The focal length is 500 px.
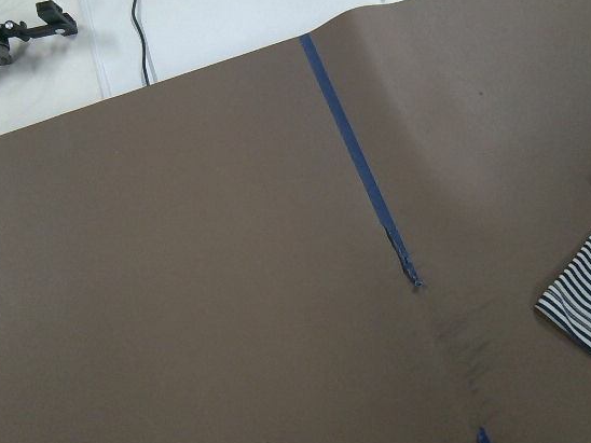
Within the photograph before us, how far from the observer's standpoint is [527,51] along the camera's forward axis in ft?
1.493

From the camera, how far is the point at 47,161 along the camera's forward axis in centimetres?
44.0

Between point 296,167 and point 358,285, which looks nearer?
point 358,285

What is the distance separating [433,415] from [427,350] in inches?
1.78

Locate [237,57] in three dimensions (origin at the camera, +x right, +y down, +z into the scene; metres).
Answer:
(-0.053, -0.151, 0.467)

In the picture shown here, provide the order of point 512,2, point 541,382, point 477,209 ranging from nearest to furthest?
point 541,382 → point 477,209 → point 512,2

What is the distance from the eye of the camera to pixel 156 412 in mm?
365

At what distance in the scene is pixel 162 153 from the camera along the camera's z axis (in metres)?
0.437

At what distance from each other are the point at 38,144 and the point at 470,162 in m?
0.377

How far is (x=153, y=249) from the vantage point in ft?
1.337

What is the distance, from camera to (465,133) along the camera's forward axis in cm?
43.0

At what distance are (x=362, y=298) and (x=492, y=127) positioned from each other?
18.4cm

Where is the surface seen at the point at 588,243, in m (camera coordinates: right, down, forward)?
(0.225, 0.017, 0.392)

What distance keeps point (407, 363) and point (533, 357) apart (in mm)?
91

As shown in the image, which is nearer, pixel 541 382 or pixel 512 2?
pixel 541 382

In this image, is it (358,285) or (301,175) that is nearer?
(358,285)

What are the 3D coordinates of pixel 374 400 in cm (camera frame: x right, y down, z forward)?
(5.7, 12.9, 36.1)

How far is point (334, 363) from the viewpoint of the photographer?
371mm

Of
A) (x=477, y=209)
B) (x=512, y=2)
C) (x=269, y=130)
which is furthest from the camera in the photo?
(x=512, y=2)

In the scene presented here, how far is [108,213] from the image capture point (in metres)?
0.420

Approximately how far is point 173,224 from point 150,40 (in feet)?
0.963

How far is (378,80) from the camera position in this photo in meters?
0.452

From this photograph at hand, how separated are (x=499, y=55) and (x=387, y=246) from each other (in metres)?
0.205
